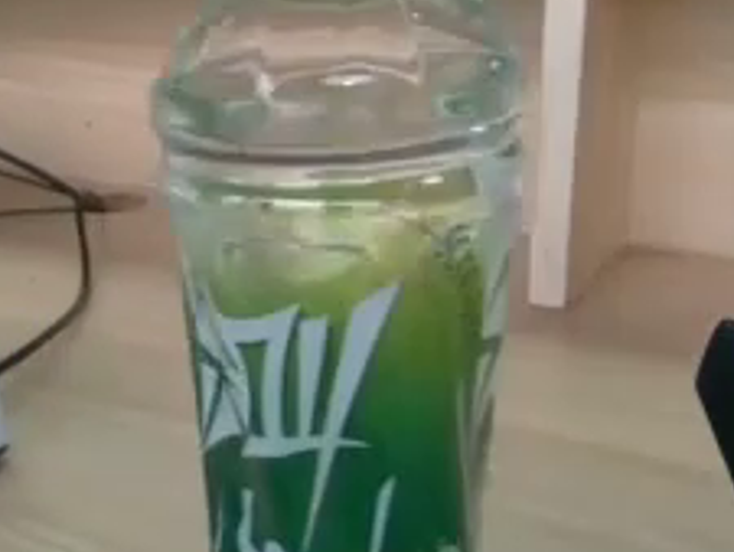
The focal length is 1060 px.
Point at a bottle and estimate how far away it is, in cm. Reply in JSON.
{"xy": [340, 80], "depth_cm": 16.4}
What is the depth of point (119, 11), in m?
0.722
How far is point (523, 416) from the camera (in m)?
0.420
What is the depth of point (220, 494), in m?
0.216
